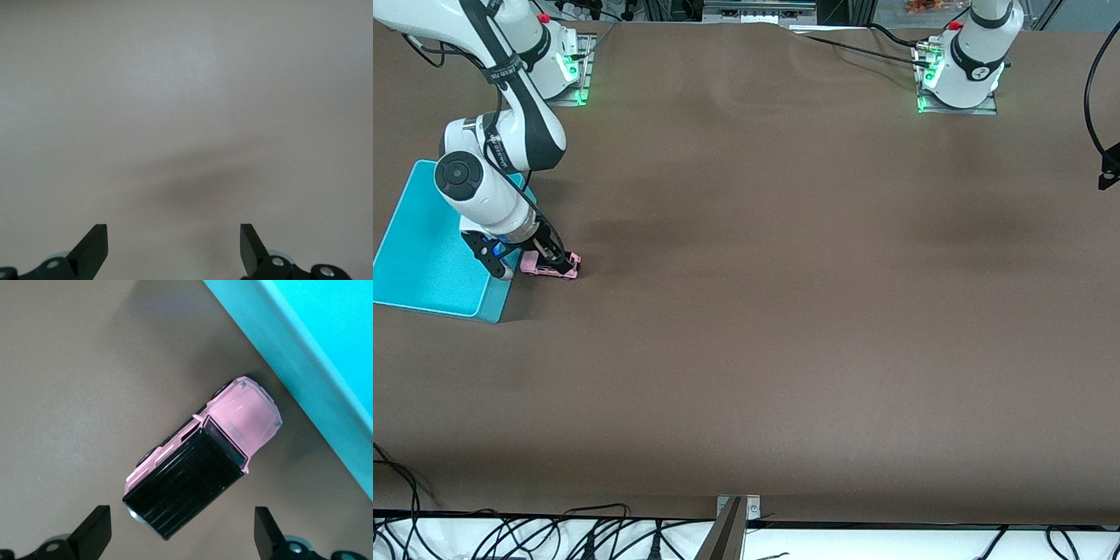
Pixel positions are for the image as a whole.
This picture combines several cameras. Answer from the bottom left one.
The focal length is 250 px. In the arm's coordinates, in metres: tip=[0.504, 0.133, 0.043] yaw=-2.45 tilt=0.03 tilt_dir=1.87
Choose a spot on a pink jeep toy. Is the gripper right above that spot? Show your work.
Pink jeep toy: at (206, 459)
Where the gripper would land: (184, 509)
Offset right in the picture ≈ 0.014 m
Offset up in the picture ≈ 0.036 m
Picture right, in the arm's axes = (cos(yaw), sin(yaw)) = (cos(-2.45), sin(-2.45)) = (-0.770, -0.638)
Picture up, in the arm's axes = (-sin(yaw), cos(yaw)) = (0.638, -0.770)
Move = offset right · picture right + offset up · picture up = 0.014 · (-0.770, -0.638) + 0.036 · (0.638, -0.770) = (0.012, -0.037) m
New position = tip + move = (0.504, 0.133) + (0.012, -0.037) = (0.516, 0.096) m
Length of the move = √(0.012² + (-0.037)²) = 0.039 m
Lined up (within 0.02 m)? 0.039 ≥ 0.02, so no
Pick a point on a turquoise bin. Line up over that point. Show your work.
Turquoise bin: at (327, 344)
Where the gripper would land: (184, 509)
Offset right in the picture ≈ 0.111 m
Offset up in the picture ≈ 0.114 m
Picture right, in the arm's axes = (cos(yaw), sin(yaw)) = (cos(-2.45), sin(-2.45)) = (-0.770, -0.638)
Picture up, in the arm's axes = (-sin(yaw), cos(yaw)) = (0.638, -0.770)
Move = offset right · picture right + offset up · picture up = 0.111 · (-0.770, -0.638) + 0.114 · (0.638, -0.770) = (-0.013, -0.159) m
New position = tip + move = (0.504, 0.133) + (-0.013, -0.159) = (0.491, -0.026) m
Length of the move = √((-0.013)² + (-0.159)²) = 0.160 m
Already lined up (within 0.02 m)? 0.160 ≥ 0.02, so no
